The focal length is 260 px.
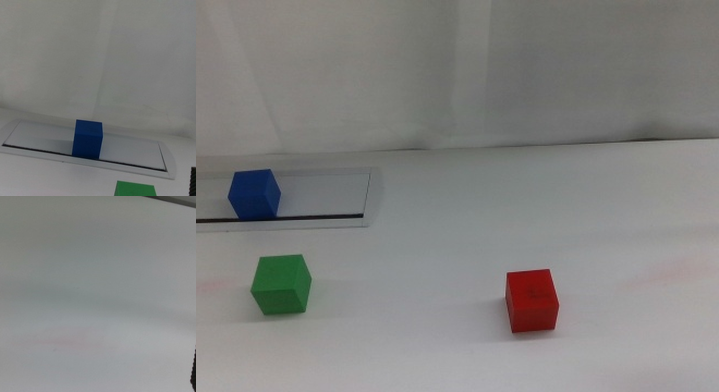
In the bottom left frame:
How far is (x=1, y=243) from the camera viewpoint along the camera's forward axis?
1.287 feet

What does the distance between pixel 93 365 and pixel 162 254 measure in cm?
20.1

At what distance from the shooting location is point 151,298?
0.395 meters

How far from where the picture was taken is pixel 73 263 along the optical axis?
0.398 metres

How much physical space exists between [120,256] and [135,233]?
47 mm

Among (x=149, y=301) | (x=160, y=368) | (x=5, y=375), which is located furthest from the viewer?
(x=149, y=301)

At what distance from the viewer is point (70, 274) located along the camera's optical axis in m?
0.392

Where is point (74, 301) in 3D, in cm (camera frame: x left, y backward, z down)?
(3.4, -38.1, 1.1)

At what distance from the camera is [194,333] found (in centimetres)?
38.7

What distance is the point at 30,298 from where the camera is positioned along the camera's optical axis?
0.374 m

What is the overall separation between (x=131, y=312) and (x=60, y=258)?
135mm

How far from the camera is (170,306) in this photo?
395 millimetres

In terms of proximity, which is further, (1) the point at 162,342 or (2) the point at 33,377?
(1) the point at 162,342

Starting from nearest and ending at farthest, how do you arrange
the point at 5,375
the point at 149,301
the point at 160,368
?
1. the point at 5,375
2. the point at 160,368
3. the point at 149,301

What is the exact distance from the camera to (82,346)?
364 millimetres

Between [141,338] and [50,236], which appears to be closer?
[141,338]

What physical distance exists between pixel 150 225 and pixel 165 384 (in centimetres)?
24.1

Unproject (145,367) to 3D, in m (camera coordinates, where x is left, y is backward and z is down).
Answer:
(-0.064, -0.365, 0.101)

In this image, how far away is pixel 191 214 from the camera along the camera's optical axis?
0.444 meters

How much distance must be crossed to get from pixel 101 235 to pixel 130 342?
0.562 feet

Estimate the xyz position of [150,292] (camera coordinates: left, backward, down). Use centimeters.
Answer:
(-7.7, -39.8, -0.3)

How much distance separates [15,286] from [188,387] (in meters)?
0.279
